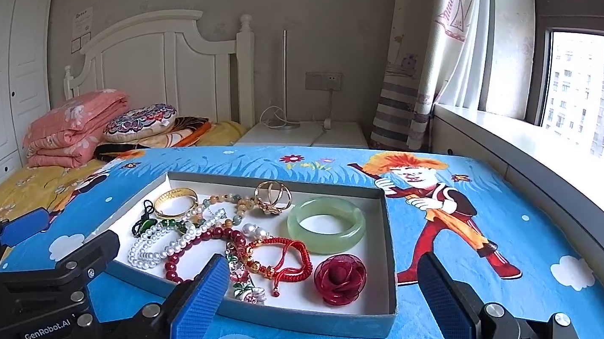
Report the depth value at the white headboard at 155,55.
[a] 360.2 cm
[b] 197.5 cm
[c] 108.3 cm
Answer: c
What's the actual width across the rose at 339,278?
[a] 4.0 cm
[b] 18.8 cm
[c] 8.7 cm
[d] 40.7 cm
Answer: a
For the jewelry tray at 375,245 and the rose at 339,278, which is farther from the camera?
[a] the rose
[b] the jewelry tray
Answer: b
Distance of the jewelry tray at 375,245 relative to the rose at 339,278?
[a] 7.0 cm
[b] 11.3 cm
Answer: a
